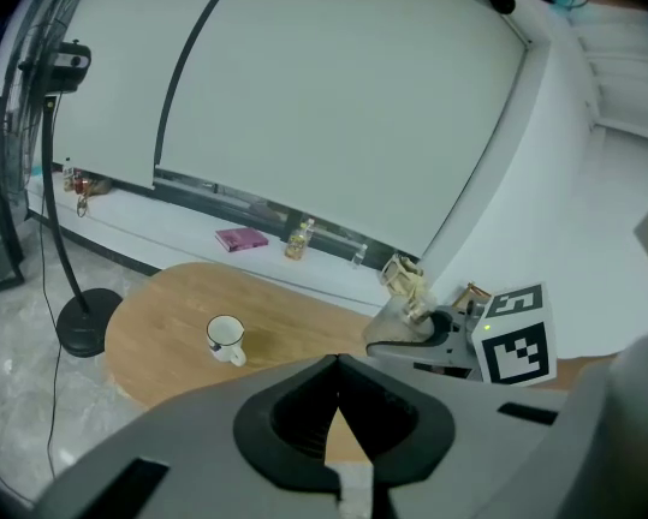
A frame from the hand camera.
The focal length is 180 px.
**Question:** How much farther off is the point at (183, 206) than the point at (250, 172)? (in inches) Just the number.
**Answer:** 5.8

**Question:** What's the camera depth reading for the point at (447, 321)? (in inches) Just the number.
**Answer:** 7.4

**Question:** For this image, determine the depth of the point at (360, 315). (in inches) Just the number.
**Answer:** 27.3

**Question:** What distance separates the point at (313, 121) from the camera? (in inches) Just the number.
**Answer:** 29.8

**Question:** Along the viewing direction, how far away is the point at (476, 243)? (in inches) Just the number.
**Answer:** 35.7

